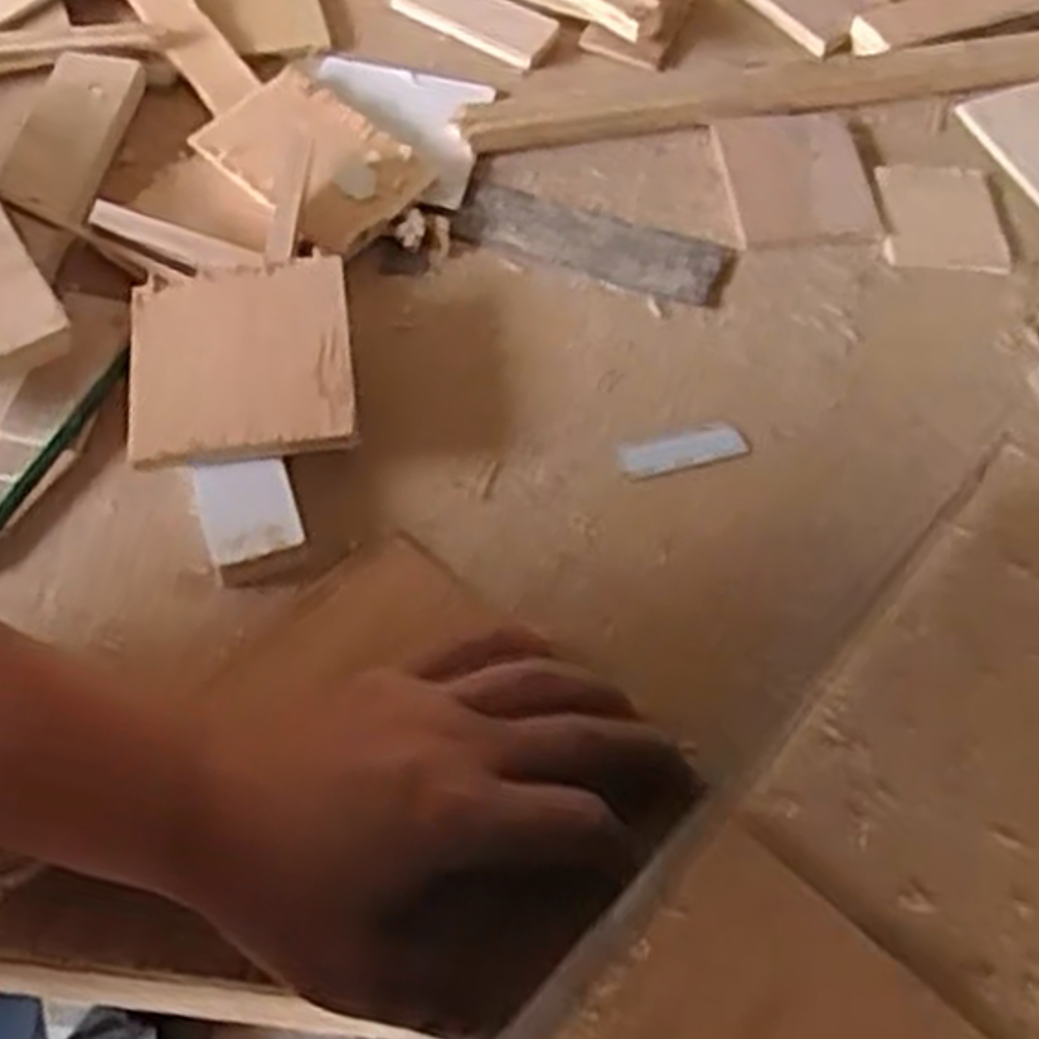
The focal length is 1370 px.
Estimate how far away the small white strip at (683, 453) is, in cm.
51.8
